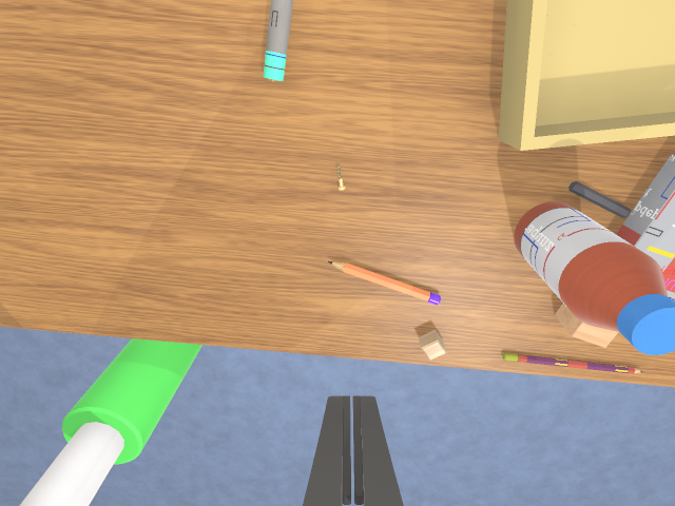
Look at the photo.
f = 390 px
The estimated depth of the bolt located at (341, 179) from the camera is 30.9 centimetres.
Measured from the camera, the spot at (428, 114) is 28.9 centimetres away.
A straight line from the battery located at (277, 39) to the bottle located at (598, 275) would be 25.0 centimetres long.
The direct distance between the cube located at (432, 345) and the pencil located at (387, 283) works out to 7.4 centimetres.
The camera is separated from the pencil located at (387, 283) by 34.1 centimetres.
